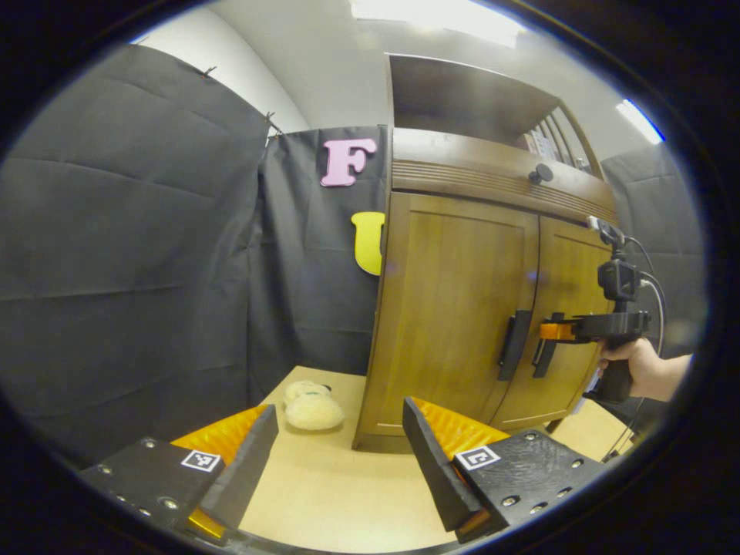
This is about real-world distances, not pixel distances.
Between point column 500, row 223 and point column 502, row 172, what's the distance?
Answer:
about 13.5 centimetres
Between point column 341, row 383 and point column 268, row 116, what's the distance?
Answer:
about 199.7 centimetres
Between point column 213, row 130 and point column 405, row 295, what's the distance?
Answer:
about 130.7 centimetres
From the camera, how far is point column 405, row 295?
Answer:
about 45.4 centimetres
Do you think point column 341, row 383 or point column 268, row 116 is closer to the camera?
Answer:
point column 341, row 383
